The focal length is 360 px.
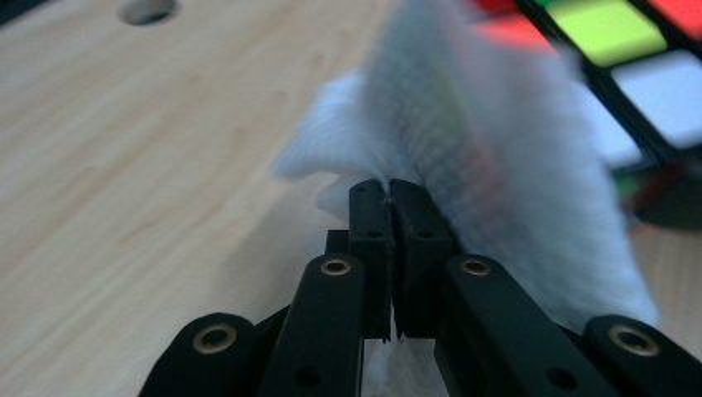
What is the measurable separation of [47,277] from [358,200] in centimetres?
19.0

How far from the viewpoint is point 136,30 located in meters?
0.300

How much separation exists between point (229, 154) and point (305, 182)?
0.055m

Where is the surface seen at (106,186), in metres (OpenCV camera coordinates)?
(-0.149, -0.008, 0.217)

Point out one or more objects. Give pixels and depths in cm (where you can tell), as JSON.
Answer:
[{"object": "cube", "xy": [629, 50], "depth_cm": 6.0}, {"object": "white wipe", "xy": [505, 172]}]

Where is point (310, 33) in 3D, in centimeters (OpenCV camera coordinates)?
(-3.4, -13.6, 29.5)

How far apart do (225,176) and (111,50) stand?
17.1 cm

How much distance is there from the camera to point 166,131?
24.0 centimetres

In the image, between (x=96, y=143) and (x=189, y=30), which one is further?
(x=189, y=30)

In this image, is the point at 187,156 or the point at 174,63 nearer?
the point at 187,156

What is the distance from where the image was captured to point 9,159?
229mm

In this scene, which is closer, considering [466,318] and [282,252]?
[466,318]

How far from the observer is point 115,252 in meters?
0.194

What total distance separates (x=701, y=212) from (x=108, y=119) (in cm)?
29.9

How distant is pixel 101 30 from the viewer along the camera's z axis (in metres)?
0.302

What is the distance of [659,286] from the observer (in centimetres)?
18.1

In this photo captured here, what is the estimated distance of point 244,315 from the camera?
17.6 centimetres

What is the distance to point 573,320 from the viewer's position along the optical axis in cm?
7.5
